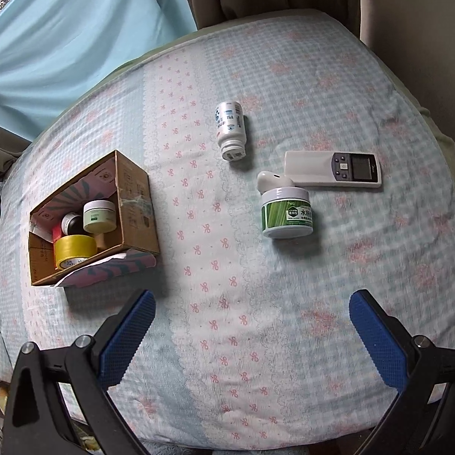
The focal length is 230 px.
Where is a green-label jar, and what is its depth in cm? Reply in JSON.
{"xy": [286, 214], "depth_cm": 28.6}
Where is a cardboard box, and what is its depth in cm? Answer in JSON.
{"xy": [121, 189], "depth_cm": 30.8}
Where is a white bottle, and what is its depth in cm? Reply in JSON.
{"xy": [228, 114], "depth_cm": 35.6}
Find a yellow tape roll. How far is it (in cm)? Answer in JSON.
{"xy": [71, 250], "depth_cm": 32.1}
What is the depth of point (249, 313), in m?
0.325
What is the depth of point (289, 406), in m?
0.270
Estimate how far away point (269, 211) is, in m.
0.298
